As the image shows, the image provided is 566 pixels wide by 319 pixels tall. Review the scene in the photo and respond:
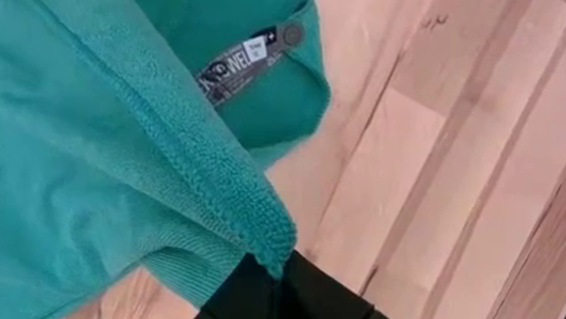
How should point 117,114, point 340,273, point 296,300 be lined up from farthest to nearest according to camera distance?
point 340,273 > point 117,114 > point 296,300

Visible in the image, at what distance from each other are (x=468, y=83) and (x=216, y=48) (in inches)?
6.54

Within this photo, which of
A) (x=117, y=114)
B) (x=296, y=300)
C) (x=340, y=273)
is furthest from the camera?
(x=340, y=273)

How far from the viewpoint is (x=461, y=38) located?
324 mm

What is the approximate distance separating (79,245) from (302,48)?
0.169 metres

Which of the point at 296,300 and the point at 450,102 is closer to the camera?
the point at 296,300

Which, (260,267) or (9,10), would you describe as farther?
(9,10)

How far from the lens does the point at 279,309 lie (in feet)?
0.301

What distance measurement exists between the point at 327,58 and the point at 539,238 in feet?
0.618

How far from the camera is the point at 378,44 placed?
0.313 m

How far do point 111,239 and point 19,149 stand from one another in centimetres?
7.1

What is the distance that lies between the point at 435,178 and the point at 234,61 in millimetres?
151

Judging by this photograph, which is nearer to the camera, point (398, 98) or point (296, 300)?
point (296, 300)

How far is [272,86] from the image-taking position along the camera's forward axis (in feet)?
0.942

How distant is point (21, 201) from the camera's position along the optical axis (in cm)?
24.2

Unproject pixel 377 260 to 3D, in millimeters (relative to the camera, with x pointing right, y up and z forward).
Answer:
(60, -66, 312)

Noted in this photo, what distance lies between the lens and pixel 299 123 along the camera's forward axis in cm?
29.4

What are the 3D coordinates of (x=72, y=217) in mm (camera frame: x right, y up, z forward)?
(-111, -30, 236)

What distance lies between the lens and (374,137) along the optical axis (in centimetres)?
31.1

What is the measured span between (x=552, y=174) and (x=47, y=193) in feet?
1.052

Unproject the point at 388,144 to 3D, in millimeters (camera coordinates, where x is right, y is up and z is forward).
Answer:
(67, 9, 313)

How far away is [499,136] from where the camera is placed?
12.95 inches

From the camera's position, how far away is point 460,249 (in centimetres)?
32.3
